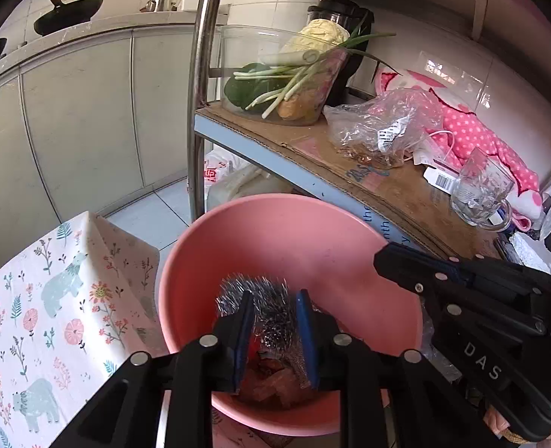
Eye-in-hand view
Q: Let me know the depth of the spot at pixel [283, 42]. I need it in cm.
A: 25.9 centimetres
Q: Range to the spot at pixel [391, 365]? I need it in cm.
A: 6.2 centimetres
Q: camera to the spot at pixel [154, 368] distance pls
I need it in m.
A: 0.060 metres
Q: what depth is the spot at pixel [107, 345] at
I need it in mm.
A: 110 millimetres
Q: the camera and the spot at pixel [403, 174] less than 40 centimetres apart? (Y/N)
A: Y
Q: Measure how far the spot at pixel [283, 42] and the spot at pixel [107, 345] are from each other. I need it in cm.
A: 39.4 centimetres
